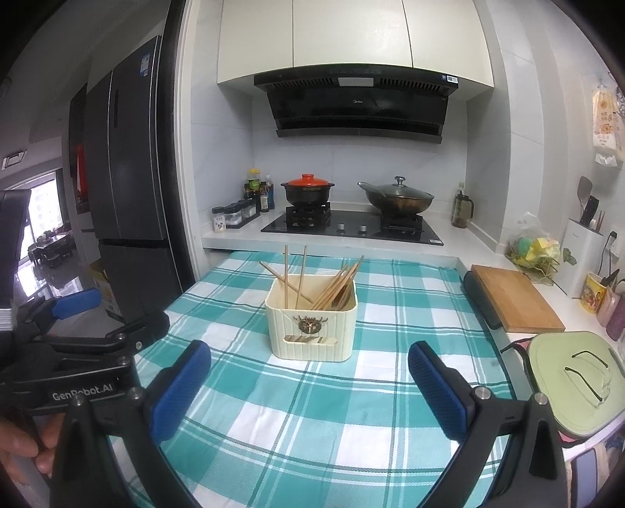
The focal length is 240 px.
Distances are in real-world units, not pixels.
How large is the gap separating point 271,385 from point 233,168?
1.080m

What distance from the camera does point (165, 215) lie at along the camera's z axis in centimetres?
86.9

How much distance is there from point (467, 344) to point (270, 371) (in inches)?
16.78

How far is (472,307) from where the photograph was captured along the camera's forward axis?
556 millimetres

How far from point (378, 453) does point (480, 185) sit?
1162 mm

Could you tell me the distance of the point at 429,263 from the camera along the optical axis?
0.764m

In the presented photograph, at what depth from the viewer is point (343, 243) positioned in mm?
841

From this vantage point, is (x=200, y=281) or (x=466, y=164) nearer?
(x=200, y=281)

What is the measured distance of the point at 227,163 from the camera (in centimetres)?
105.5

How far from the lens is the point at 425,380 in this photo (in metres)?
0.097

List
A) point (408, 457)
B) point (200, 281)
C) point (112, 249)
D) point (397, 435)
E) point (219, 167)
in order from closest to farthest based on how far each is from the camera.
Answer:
point (408, 457)
point (397, 435)
point (200, 281)
point (219, 167)
point (112, 249)

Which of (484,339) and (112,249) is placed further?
(112,249)

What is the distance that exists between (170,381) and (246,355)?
15.58 inches

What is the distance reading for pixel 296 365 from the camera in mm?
429

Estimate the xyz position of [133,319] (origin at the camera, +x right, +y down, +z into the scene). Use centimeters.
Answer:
(-126.4, 35.4, 137.1)

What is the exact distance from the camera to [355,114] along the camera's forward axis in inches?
37.76

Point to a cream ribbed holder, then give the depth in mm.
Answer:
[313, 322], 392 mm

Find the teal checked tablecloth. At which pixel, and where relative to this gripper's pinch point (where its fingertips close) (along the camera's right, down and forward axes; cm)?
(313, 406), offset (0.7, 18.5, 21.6)

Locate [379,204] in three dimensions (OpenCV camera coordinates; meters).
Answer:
(0.298, -0.275, 0.941)

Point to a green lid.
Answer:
(574, 383)
